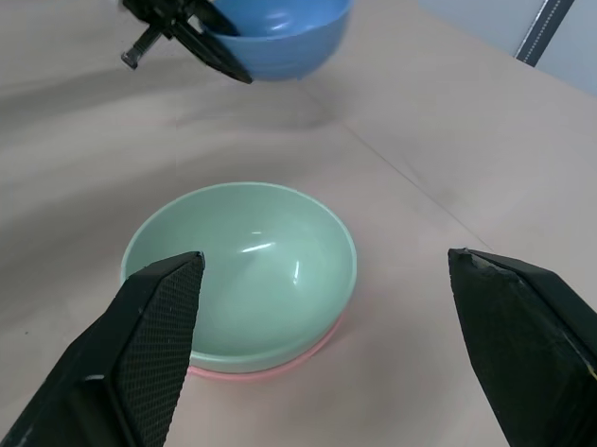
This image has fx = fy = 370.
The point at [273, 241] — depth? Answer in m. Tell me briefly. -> In camera coordinates, the point at [273, 241] has a depth of 0.273 metres.
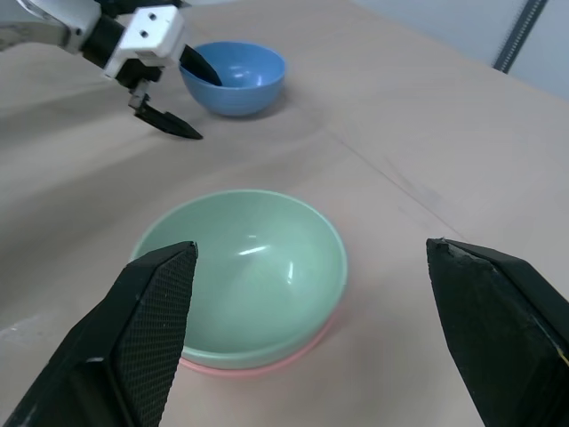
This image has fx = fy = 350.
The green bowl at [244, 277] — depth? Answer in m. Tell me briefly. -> In camera coordinates, the green bowl at [244, 277] has a depth of 0.264 metres.
